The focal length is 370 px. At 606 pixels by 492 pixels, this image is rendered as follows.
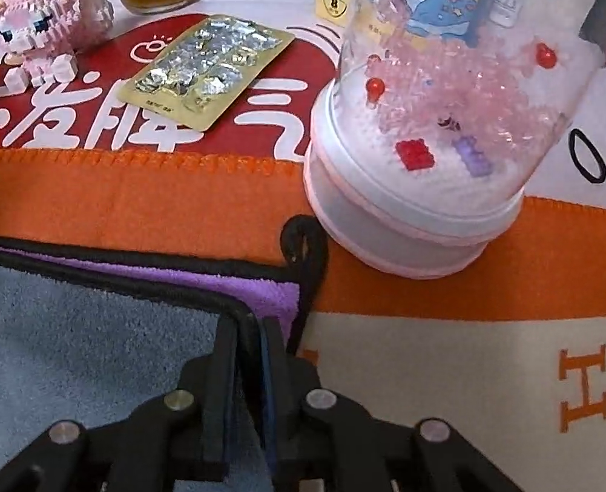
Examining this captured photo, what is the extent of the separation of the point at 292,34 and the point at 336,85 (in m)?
0.129

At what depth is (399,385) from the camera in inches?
5.57

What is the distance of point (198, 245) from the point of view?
0.160 metres

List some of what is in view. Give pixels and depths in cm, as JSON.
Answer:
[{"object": "purple underside", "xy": [277, 299], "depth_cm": 13.9}, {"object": "worktop", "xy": [456, 359], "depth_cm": 14.9}]

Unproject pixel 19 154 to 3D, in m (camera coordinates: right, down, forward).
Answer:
(-0.170, -0.055, 0.171)

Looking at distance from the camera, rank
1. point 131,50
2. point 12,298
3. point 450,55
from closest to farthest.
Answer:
point 450,55 → point 12,298 → point 131,50

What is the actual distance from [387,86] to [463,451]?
0.108 m

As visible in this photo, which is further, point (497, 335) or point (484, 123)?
point (497, 335)

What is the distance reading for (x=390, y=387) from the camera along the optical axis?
0.462 feet

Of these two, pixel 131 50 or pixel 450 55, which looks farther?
pixel 131 50

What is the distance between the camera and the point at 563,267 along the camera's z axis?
177 millimetres

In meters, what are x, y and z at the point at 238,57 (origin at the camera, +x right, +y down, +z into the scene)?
(-0.039, -0.122, 0.216)

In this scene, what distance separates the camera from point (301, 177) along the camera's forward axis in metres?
0.182

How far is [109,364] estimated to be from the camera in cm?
12.1

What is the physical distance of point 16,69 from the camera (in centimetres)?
18.3

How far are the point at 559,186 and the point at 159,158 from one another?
25.3cm

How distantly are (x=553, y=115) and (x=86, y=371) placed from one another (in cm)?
19.0

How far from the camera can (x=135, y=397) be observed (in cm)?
11.7
